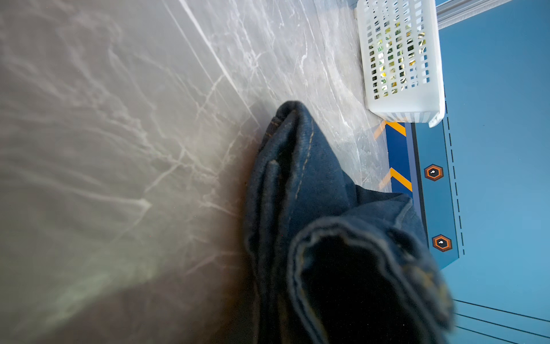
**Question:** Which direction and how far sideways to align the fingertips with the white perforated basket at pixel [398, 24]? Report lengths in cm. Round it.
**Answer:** 21 cm to the right to line up with the white perforated basket at pixel [398, 24].

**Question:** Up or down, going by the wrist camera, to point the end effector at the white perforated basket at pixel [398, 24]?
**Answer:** Up, in the camera frame.

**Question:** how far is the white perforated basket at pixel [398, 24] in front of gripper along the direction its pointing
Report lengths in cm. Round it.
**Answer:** 31 cm from the fingertips.

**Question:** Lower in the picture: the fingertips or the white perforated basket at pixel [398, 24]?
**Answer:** The fingertips are lower in the picture.

